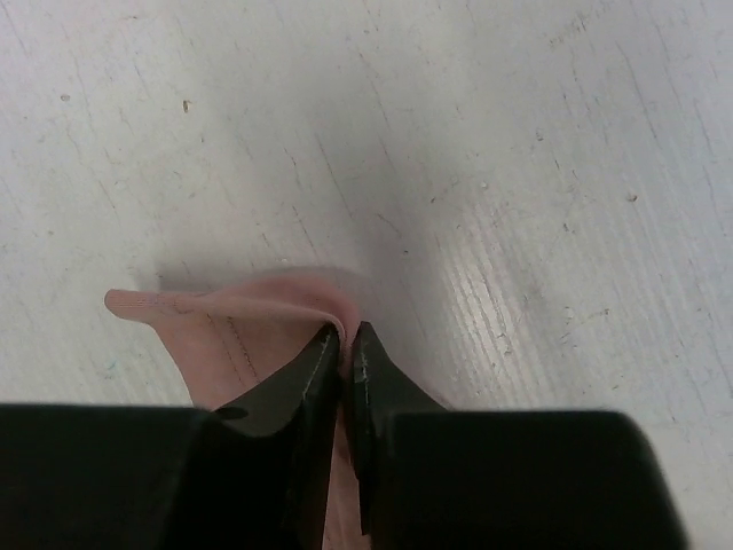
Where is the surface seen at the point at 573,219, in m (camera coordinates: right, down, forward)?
(0.065, -0.020, 0.140)

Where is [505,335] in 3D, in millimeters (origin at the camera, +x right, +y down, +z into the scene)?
(45, 17, 147)

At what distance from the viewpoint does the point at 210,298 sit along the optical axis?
0.150 meters

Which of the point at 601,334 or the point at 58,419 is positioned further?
the point at 601,334

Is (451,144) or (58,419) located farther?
(451,144)

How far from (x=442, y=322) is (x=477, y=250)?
0.085ft

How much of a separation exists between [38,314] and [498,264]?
16.4cm

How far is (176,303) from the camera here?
5.87 inches

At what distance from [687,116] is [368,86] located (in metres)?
0.097

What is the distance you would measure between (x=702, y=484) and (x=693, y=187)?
9.7 centimetres

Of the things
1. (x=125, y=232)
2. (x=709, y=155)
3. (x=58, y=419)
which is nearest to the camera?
(x=58, y=419)

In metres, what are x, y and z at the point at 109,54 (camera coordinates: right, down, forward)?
(-0.085, -0.075, 0.147)

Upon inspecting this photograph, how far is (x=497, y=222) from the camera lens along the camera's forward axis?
142 millimetres

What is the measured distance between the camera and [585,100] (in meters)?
0.135

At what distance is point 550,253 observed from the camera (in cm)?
14.2

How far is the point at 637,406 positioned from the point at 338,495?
10.5 cm

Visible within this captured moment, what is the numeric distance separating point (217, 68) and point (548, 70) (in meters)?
0.104

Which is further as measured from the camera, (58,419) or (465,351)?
(465,351)

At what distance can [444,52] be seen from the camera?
0.449ft

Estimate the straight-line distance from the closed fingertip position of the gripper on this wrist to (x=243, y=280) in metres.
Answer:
0.040

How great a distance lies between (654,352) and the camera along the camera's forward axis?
0.143 meters

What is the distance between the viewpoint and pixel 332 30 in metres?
0.139

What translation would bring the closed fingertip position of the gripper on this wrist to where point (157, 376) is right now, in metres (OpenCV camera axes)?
(-0.069, 0.017, 0.011)

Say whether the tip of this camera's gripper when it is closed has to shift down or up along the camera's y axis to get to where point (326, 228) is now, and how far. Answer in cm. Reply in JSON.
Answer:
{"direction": "up", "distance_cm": 3.4}

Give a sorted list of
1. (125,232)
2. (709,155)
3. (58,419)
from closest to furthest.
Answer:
(58,419), (709,155), (125,232)

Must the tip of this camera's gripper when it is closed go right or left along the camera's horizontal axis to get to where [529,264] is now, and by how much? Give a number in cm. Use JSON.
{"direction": "right", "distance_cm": 5.8}

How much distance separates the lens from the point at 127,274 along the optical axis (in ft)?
0.514
